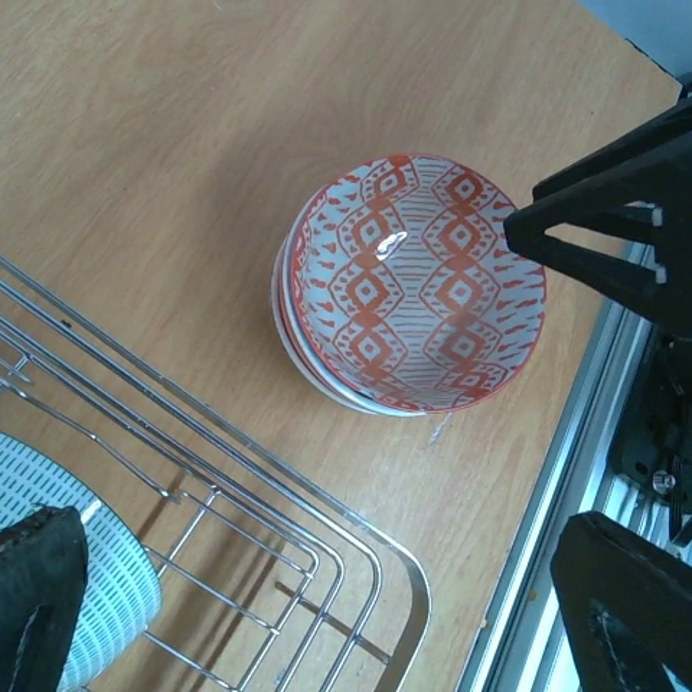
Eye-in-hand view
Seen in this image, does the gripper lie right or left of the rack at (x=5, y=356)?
Right

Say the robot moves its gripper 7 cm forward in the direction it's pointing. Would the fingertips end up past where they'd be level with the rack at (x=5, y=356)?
Nope

